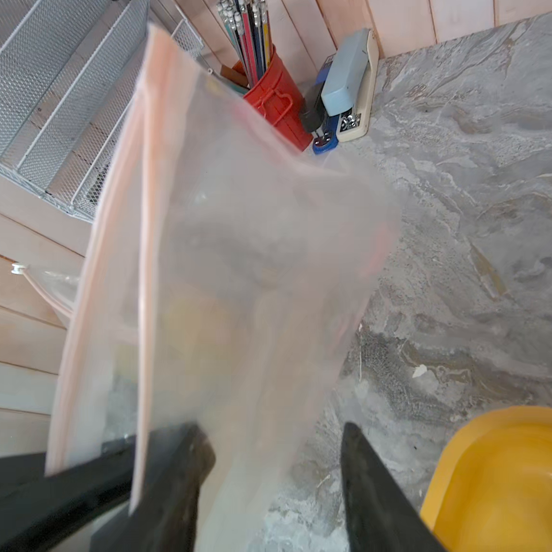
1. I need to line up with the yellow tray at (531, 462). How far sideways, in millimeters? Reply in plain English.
The left-right offset of the yellow tray at (531, 462) with respect to the end effector is 158 mm to the right.
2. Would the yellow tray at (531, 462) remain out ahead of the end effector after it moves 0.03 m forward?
Yes.
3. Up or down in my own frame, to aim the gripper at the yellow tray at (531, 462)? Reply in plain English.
To aim directly at the yellow tray at (531, 462), the end effector must shift, in its own frame, down.
